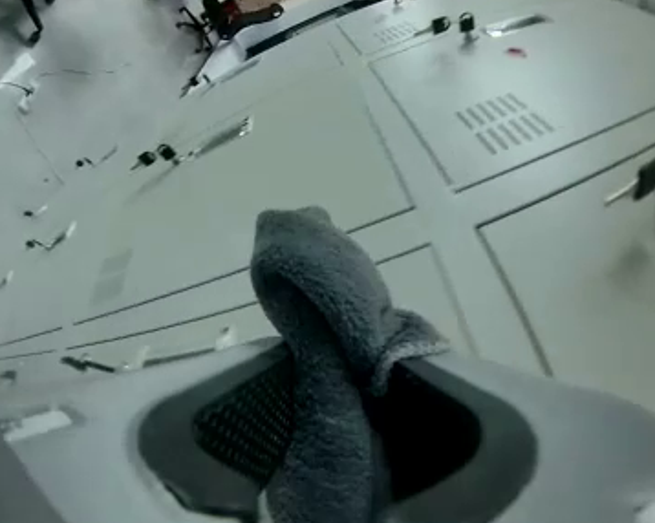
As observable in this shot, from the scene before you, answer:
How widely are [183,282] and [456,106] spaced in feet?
0.986

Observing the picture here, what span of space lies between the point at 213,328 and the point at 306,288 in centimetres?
14.6

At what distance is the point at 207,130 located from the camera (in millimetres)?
392

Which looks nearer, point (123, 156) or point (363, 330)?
point (363, 330)

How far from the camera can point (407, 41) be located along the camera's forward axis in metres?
0.310

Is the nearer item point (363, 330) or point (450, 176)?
point (363, 330)

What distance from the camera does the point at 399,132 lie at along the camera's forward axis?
0.741 feet

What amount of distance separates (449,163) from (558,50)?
0.224 meters

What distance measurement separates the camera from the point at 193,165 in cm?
34.9

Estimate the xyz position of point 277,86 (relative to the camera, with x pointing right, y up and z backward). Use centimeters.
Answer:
(-8.4, 27.3, -37.9)

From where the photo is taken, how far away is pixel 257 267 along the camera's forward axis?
0.099m

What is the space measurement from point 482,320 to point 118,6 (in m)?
3.113

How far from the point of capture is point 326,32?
44.7 centimetres

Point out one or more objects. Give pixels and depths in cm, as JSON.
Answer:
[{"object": "cloth", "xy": [326, 388], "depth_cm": 9.2}]

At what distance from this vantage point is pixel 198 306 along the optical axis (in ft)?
0.732

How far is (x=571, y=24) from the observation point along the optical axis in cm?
19.8

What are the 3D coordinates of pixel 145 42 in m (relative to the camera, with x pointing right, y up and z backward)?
(-1.703, 1.864, -1.748)

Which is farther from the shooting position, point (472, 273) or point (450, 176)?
point (450, 176)
